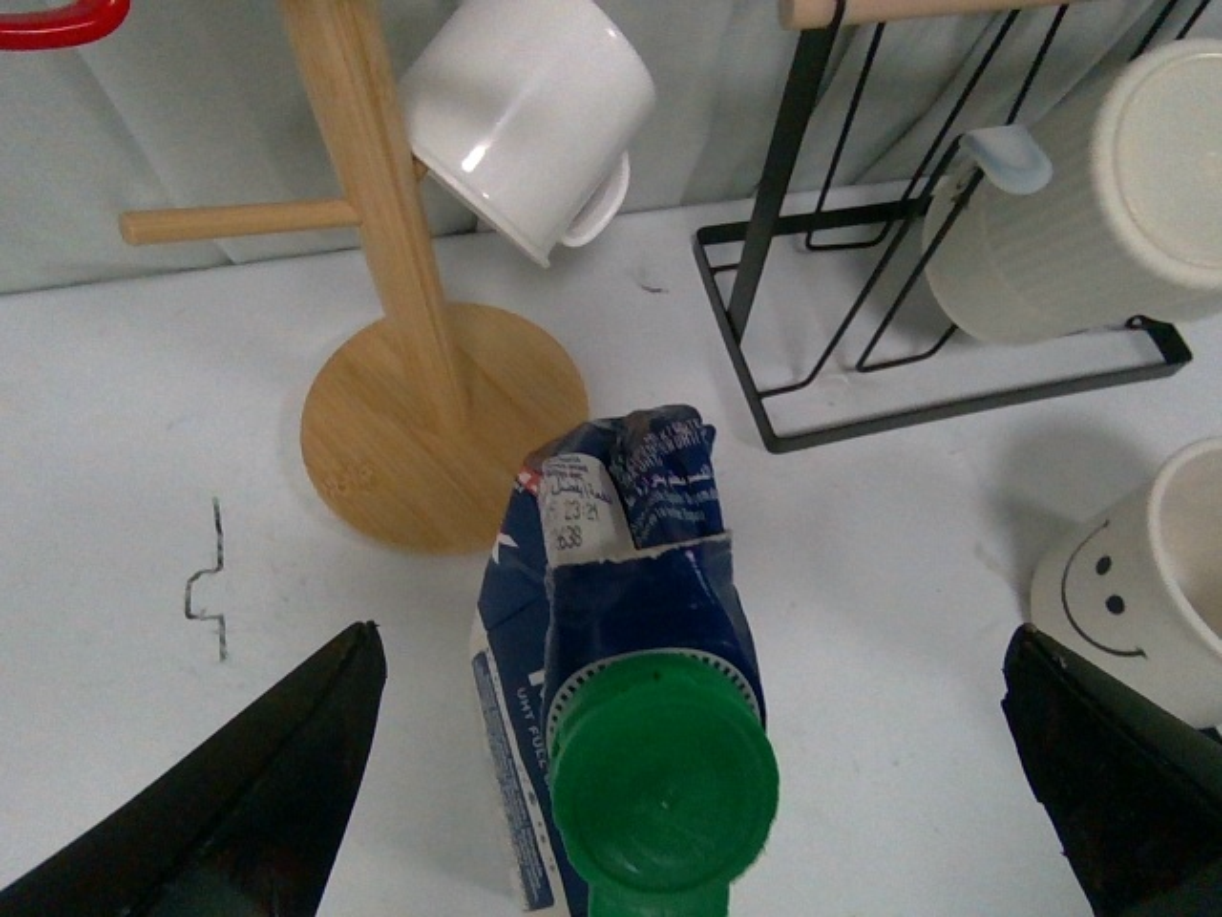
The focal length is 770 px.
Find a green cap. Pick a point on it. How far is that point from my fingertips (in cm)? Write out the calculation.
Where the fingertips would meet: pixel (678, 631), depth ≈ 10.2 cm
Green cap: pixel (663, 765), depth ≈ 9.9 cm
Ahead = object depth - fingertip depth = 9.9 - 10.2 = -0.3 cm
Right of the fingertips ≈ -0.2 cm
Down from the fingertips ≈ 1.7 cm
Distance = √(ahead² + right² + down²) = √((-0.3)² + (-0.2)² + 1.7²) = 1.7 cm
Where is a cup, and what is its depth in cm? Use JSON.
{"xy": [527, 96], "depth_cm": 22.1}
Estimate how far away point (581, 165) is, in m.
0.24
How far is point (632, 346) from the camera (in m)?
0.38
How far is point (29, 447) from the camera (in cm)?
33.7
